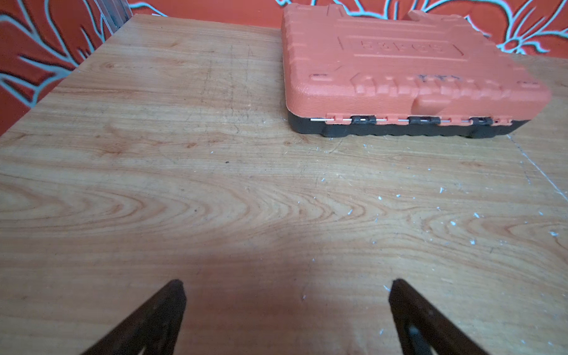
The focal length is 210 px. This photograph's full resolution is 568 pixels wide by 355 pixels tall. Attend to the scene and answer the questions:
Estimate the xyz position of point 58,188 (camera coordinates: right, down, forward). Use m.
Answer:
(-0.187, 0.009, 0.176)

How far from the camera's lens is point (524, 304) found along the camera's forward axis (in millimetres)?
150

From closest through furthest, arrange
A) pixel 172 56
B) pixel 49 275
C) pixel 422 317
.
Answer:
pixel 422 317
pixel 49 275
pixel 172 56

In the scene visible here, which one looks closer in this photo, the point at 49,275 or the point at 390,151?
the point at 49,275

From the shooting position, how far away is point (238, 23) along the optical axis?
37.6 centimetres

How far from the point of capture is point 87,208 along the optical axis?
169 millimetres

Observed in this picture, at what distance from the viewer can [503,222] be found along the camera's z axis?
0.18m

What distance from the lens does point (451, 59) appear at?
22.1cm

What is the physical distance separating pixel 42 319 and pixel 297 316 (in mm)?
155

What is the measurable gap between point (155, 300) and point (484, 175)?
0.946ft

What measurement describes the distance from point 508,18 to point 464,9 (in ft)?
0.28

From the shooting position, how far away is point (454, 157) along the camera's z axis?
223 mm

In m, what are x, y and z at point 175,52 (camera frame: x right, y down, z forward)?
(-0.156, -0.169, 0.300)

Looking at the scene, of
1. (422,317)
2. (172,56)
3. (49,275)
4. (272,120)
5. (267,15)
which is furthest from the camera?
(267,15)

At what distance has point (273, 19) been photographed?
372 mm

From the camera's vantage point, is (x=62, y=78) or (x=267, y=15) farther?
(x=267, y=15)

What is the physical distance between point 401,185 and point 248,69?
0.24 m

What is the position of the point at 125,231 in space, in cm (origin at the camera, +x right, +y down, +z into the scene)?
(-12.0, 3.8, 16.1)

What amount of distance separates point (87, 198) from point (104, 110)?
10.7 cm

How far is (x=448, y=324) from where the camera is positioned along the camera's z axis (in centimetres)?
6.8

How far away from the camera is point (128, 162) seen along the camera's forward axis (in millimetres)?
194

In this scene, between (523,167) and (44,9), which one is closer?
(523,167)

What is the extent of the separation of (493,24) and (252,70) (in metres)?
0.45
